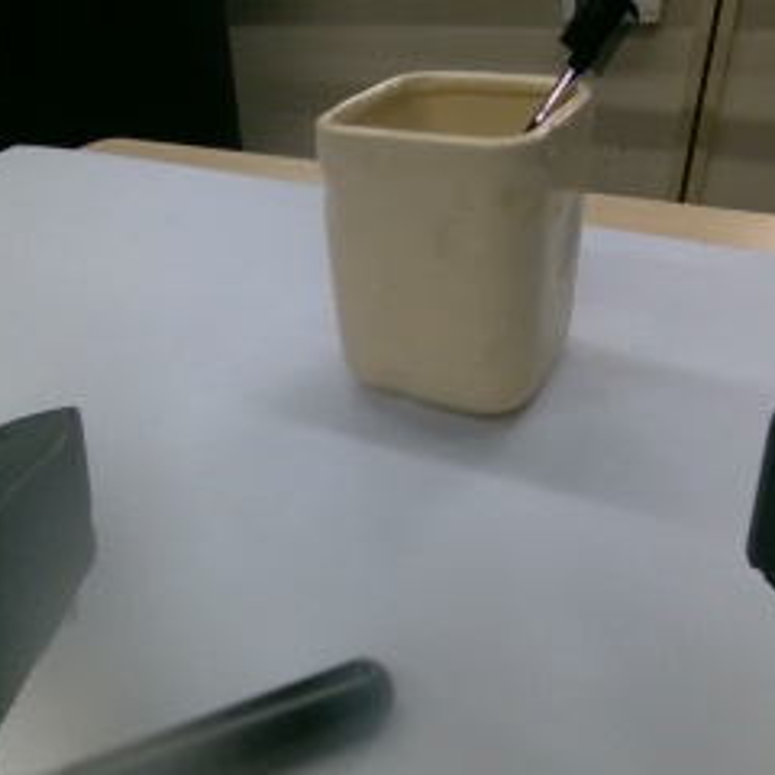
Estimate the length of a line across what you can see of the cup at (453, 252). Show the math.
Physical size ≈ 13.3 cm
Endpoints: (453, 72), (453, 408)
Size in the image = 408 - 72 = 336 px
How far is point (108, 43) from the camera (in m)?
1.169
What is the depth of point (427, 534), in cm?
22.8
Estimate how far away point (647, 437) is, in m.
0.255
